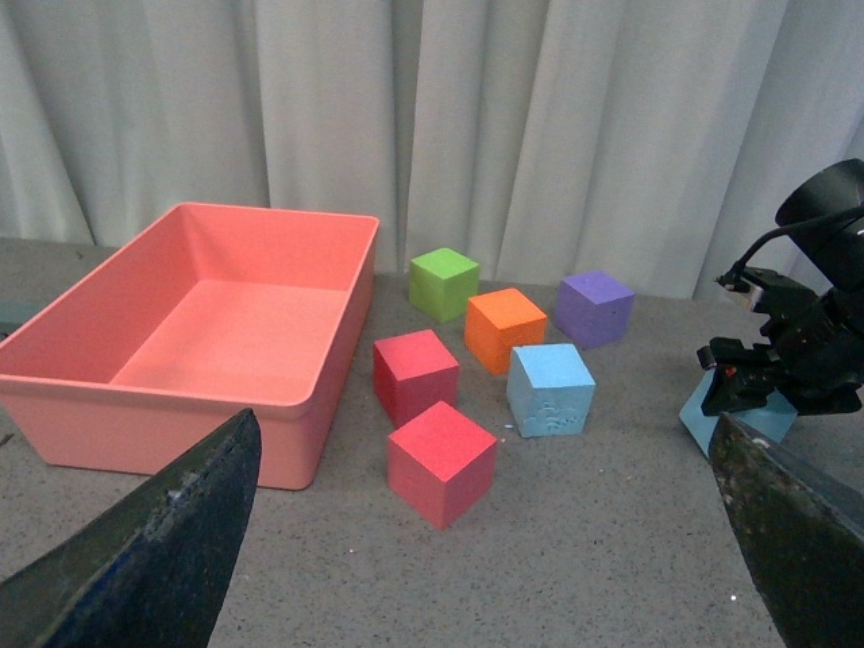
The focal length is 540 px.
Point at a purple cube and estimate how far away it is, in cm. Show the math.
Location: (596, 304)
Edge pixels: (584, 349), (601, 272)
Span in the image = √((601 - 584)² + (349 - 272)²) = 79 px
Actual span ≈ 9.2 cm
Depth = focal length × actual span / span in the image = 540 × 9.2 / 79 = 62.9 cm
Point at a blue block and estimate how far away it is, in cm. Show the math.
Location: (550, 384)
Edge pixels: (547, 344), (553, 434)
Span in the image = √((553 - 547)² + (434 - 344)²) = 90 px
Actual span ≈ 8.2 cm
Depth = focal length × actual span / span in the image = 540 × 8.2 / 90 = 49.2 cm
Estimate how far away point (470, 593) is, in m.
0.362
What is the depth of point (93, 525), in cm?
6.9
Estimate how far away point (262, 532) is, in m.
0.390
